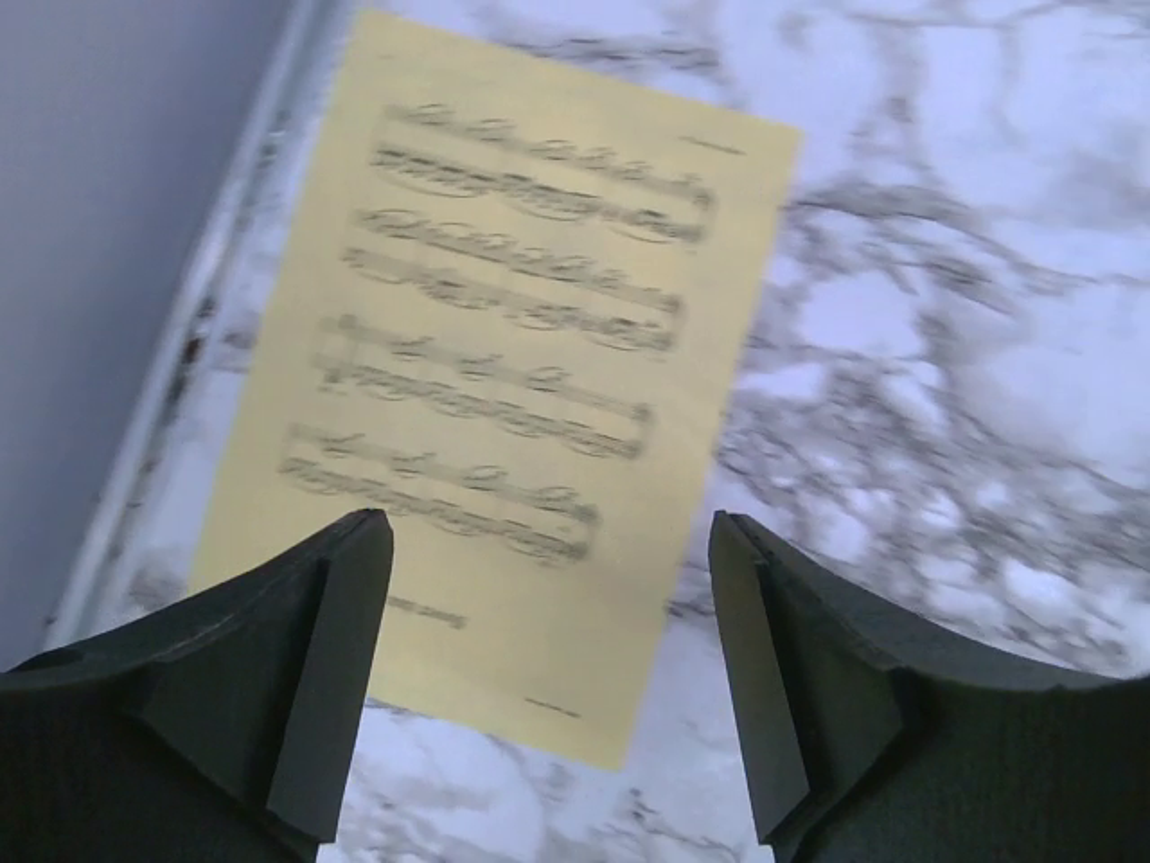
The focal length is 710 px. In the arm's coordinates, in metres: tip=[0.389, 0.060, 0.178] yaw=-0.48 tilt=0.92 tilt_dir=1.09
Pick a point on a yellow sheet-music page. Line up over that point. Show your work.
Yellow sheet-music page: pixel (521, 360)
Where the gripper would land: (564, 500)
Gap right in the image ≈ -0.019 m
Gap up in the image ≈ 0.062 m
Image right, in the arm's axes = (cos(yaw), sin(yaw)) = (cos(-0.48), sin(-0.48)) = (0.887, -0.462)
Image up, in the arm's axes = (-sin(yaw), cos(yaw)) = (0.462, 0.887)
Move = gap right × image right + gap up × image up = -0.019 × (0.887, -0.462) + 0.062 × (0.462, 0.887) = (0.012, 0.064) m
New position = tip + move = (0.389, 0.060) + (0.012, 0.064) = (0.401, 0.124) m
Length of the move = √(0.012² + 0.064²) = 0.065 m
Already lined up (within 0.02 m)? 0.065 ≥ 0.02, so no
